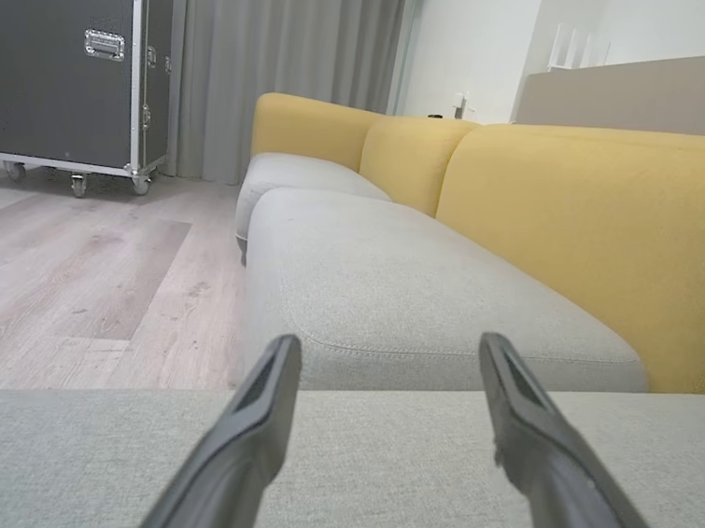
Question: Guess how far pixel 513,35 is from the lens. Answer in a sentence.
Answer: Looking through the camera, pixel 513,35 is about 6.1 feet away.

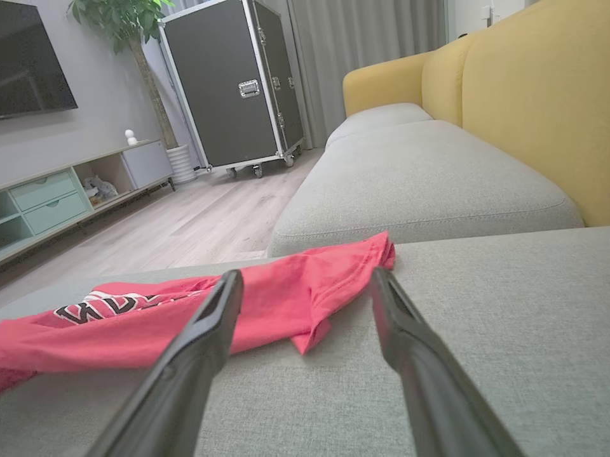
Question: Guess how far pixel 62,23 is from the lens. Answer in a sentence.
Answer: Looking through the camera, pixel 62,23 is about 8.1 feet away.

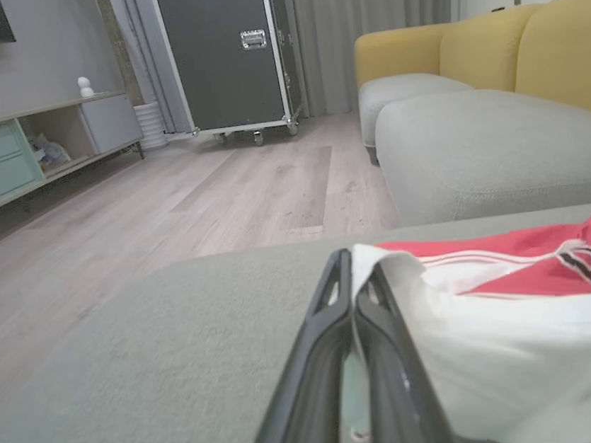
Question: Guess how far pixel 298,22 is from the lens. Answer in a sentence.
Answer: Looking through the camera, pixel 298,22 is about 10.6 feet away.

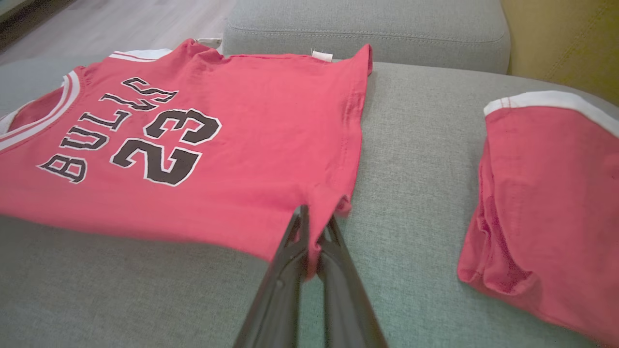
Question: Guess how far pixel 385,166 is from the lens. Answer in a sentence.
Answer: Looking through the camera, pixel 385,166 is about 0.7 feet away.

